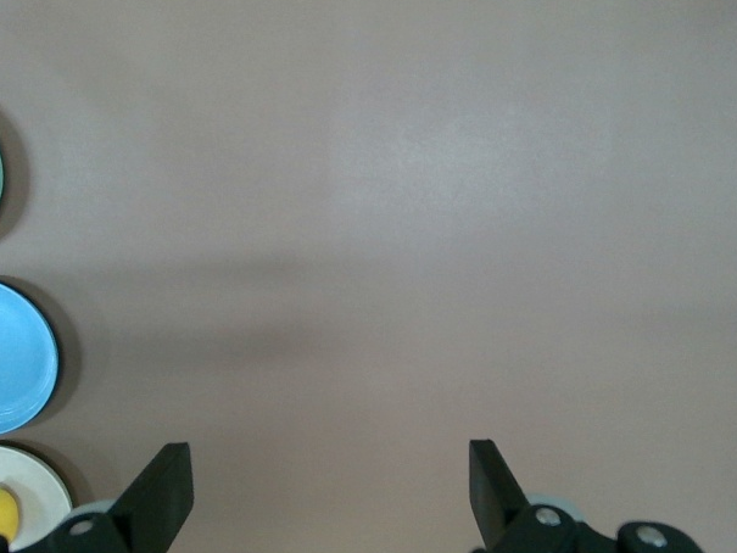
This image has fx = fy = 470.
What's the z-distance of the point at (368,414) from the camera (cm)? The camera is 60 cm from the point at (368,414).
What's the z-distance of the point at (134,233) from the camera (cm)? The camera is 56 cm from the point at (134,233).
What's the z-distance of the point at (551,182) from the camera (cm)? The camera is 56 cm from the point at (551,182).
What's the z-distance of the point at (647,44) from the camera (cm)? The camera is 54 cm from the point at (647,44).
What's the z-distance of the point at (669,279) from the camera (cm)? The camera is 58 cm from the point at (669,279).
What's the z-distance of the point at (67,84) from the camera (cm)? The camera is 53 cm from the point at (67,84).
